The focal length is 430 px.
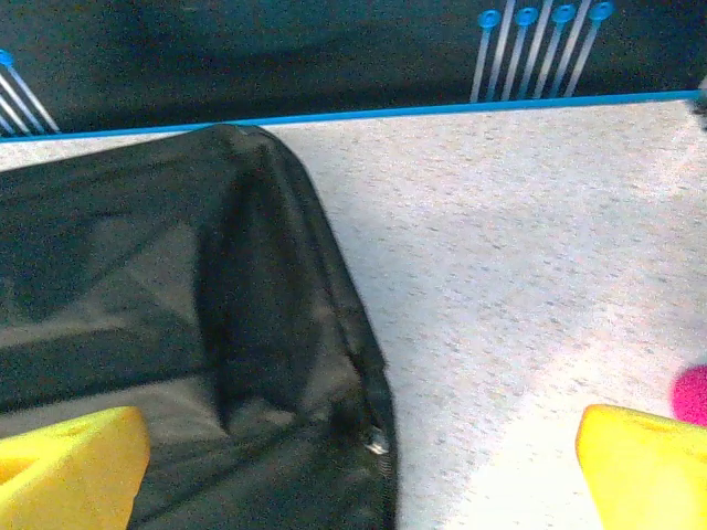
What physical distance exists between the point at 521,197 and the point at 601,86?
0.207m

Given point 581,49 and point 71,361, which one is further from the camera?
point 581,49

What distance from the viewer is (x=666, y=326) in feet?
1.105

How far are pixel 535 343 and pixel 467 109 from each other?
28.9cm

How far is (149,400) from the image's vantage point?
0.230 metres

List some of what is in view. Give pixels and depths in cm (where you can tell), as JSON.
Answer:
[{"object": "bag", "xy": [167, 310], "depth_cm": 25.6}, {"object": "pink cup", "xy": [695, 391]}]

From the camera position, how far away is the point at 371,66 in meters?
0.467

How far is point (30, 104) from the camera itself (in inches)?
19.16

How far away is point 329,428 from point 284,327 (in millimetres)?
69

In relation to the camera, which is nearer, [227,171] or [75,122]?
[227,171]

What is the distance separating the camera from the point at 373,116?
0.493m

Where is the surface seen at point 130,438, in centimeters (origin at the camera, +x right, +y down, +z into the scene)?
(-4.6, 3.5, 8.8)

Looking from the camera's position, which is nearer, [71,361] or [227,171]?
[71,361]

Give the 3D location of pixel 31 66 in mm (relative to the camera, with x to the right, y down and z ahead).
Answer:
(-342, -214, 452)

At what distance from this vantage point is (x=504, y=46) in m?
0.454

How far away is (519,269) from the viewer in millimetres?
371

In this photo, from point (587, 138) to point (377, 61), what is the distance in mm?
238

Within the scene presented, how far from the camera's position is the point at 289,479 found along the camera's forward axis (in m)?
0.248
